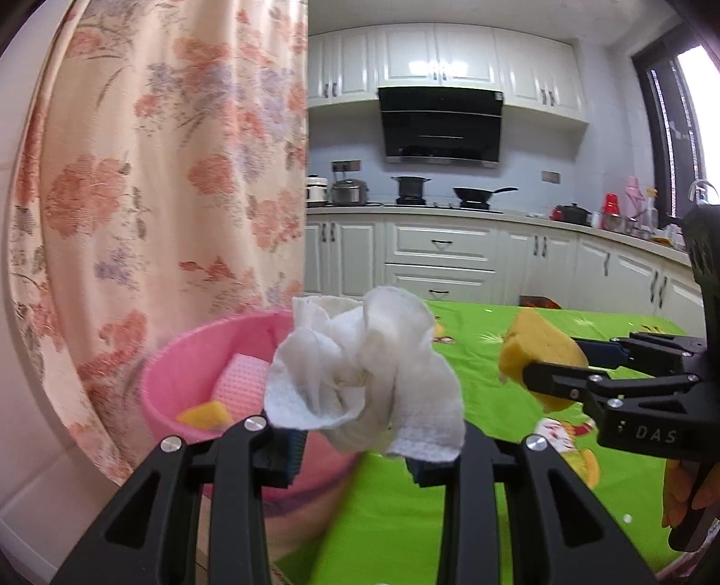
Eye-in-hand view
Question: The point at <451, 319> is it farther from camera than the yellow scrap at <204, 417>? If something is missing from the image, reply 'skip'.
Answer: Yes.

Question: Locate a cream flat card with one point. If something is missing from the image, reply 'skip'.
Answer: skip

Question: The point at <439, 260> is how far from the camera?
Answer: About 177.9 cm.

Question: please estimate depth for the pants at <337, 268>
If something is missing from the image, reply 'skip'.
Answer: skip

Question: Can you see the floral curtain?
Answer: Yes.

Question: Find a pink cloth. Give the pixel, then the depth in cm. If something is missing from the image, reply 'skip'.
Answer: <242, 384>, 31.7 cm

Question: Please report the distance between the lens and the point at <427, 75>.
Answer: About 158.9 cm.

